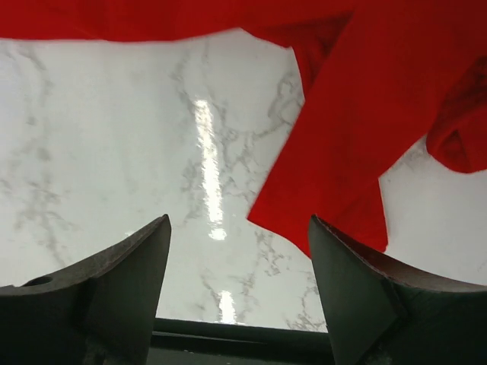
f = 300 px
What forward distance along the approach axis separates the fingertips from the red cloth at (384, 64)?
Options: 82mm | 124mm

82mm

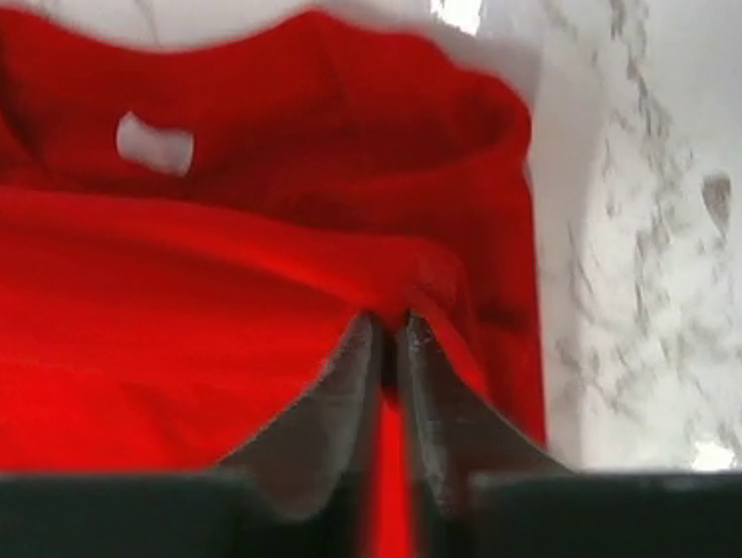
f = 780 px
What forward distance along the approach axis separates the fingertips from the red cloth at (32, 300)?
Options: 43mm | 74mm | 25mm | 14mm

43mm

